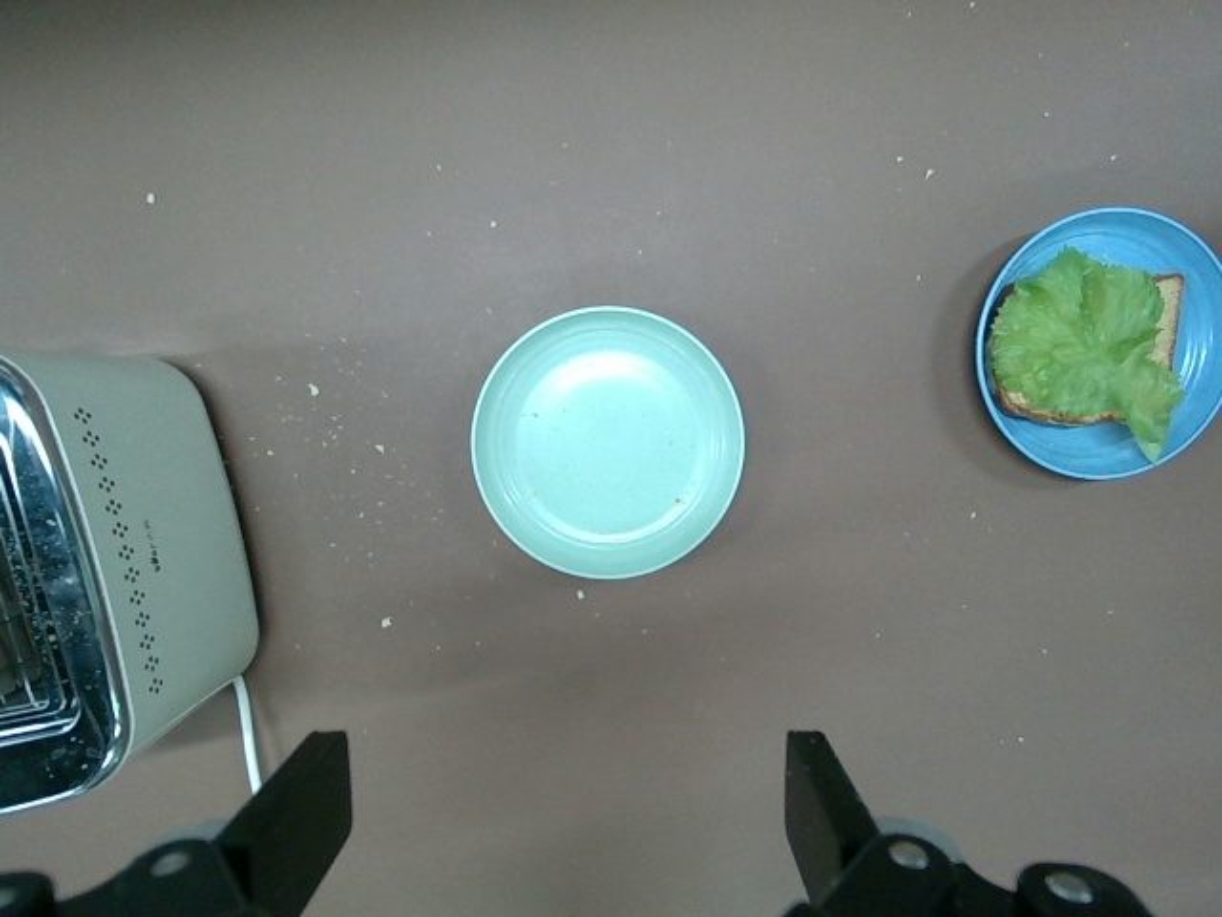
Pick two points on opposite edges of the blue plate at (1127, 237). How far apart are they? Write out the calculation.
Actual size ≈ 20.0 cm
Edge pixels: (1098, 209), (1098, 478)
Size in pixels = 478 − 209 = 269 px
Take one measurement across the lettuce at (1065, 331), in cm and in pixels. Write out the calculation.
Actual size ≈ 14.2 cm
Edge pixels: (1002, 304), (1179, 380)
Size in pixels = √((1179 − 1002)² + (380 − 304)²) = 193 px
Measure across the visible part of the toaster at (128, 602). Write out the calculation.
Actual size ≈ 24.7 cm
Edge pixels: (128, 358), (128, 755)
Size in pixels = 755 − 358 = 397 px
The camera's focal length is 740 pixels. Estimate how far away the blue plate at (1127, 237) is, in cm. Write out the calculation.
Depth = focal length × actual size ÷ size in pixels = 740 × 20.0 ÷ 269 = 55.0 cm
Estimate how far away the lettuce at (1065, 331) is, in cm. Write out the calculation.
Depth = focal length × actual size ÷ size in pixels = 740 × 14.2 ÷ 193 = 54.4 cm
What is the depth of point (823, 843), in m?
0.120
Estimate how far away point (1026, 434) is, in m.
0.557
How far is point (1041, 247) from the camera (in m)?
0.547
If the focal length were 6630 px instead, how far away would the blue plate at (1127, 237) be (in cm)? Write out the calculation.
Depth = focal length × actual size ÷ size in pixels = 6630 × 20.0 ÷ 269 = 492.9 cm
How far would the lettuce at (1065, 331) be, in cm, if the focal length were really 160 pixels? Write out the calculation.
Depth = focal length × actual size ÷ size in pixels = 160 × 14.2 ÷ 193 = 11.8 cm
